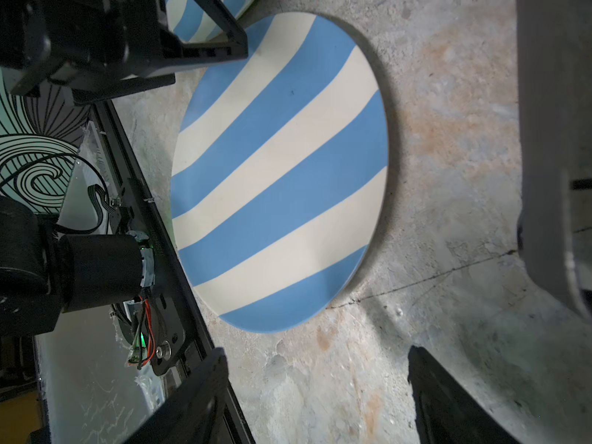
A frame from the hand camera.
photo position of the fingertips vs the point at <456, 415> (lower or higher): Higher.
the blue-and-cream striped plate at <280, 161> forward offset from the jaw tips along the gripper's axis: 4.3 in.
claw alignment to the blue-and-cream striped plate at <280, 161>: Left 0.9 in and up 1.8 in.
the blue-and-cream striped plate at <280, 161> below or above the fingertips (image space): Above.
